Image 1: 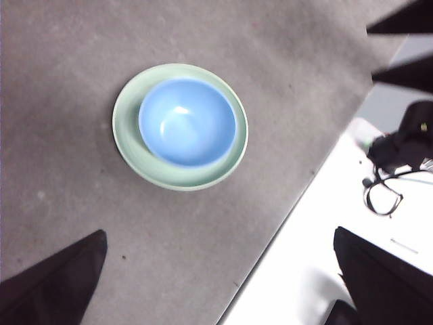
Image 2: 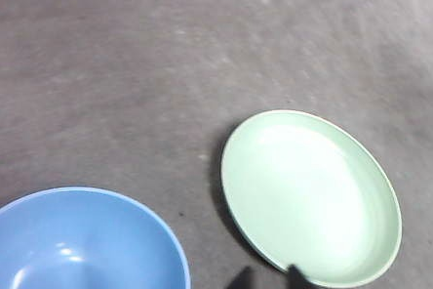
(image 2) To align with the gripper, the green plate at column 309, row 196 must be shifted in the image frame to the left.
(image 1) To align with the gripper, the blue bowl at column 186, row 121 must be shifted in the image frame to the right.
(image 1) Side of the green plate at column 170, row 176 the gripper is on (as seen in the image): right
